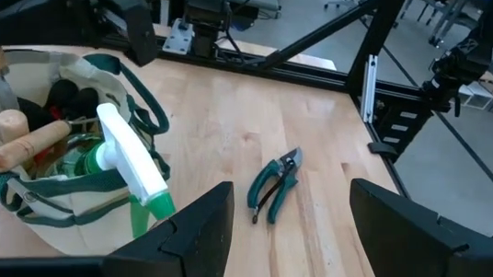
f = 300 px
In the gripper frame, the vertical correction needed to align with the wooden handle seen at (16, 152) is 2.3 cm down.
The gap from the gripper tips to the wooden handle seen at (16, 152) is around 20.5 cm.
